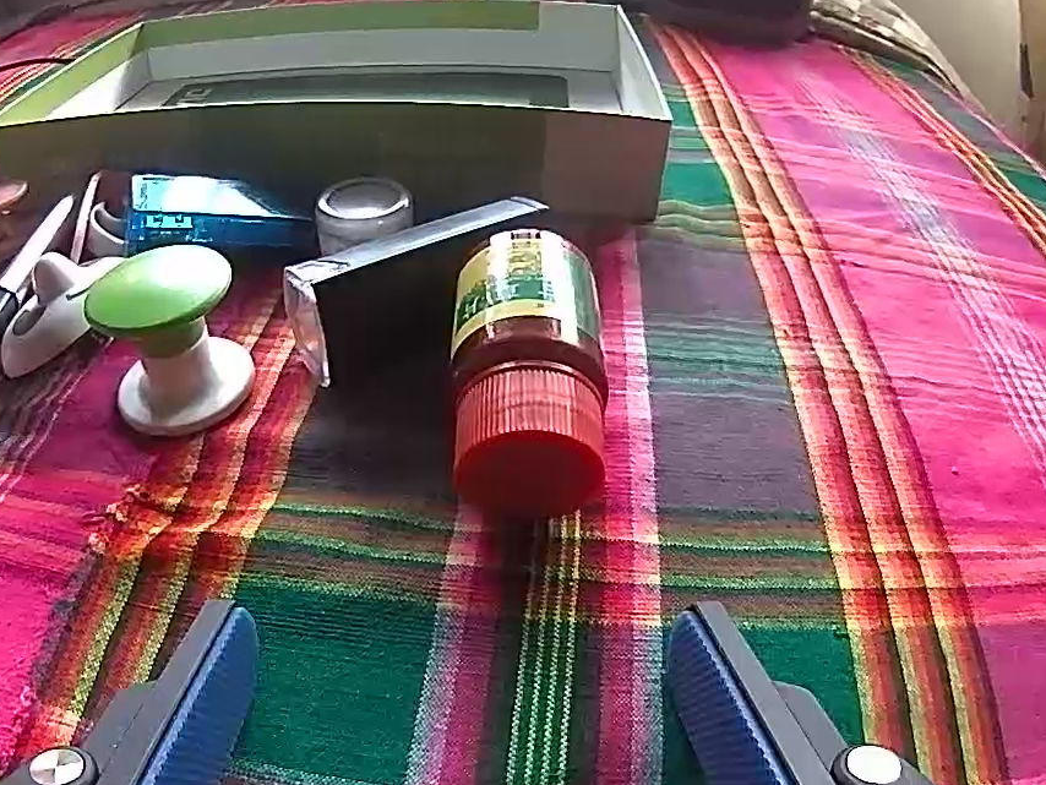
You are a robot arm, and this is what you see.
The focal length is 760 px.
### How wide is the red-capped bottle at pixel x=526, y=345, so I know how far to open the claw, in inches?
Edge to edge, the red-capped bottle at pixel x=526, y=345 spans 1.1 inches.

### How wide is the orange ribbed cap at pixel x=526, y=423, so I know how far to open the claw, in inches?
Edge to edge, the orange ribbed cap at pixel x=526, y=423 spans 1.0 inches.

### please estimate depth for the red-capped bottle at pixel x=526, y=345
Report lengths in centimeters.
The distance between the lens and the red-capped bottle at pixel x=526, y=345 is 13.8 centimeters.

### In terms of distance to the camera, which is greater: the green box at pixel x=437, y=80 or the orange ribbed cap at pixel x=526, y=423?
Of the green box at pixel x=437, y=80 and the orange ribbed cap at pixel x=526, y=423, the one farther from the camera is the green box.

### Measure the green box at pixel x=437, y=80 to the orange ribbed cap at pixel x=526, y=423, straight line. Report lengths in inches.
As the crow flies, the green box at pixel x=437, y=80 to the orange ribbed cap at pixel x=526, y=423 is 9.8 inches.

